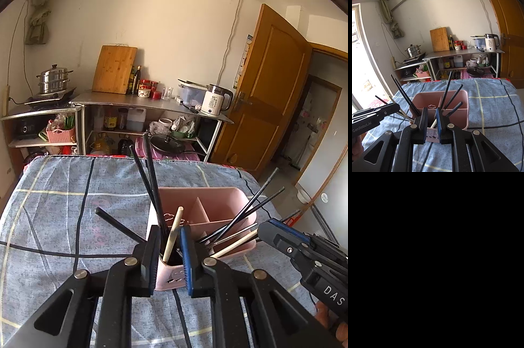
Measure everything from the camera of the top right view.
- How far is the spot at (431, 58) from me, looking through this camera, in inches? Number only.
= 46
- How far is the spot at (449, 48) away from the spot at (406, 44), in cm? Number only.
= 94
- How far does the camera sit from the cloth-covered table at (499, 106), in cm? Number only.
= 27
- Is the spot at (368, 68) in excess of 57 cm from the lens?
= Yes
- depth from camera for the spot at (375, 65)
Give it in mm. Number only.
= 1073
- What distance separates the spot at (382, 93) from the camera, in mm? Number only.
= 1985
